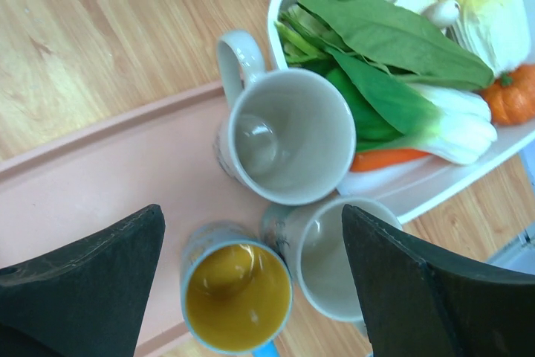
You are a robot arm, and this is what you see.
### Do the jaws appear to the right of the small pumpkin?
No

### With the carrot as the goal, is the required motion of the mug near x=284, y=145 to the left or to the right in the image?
Right

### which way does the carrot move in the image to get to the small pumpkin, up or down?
Up

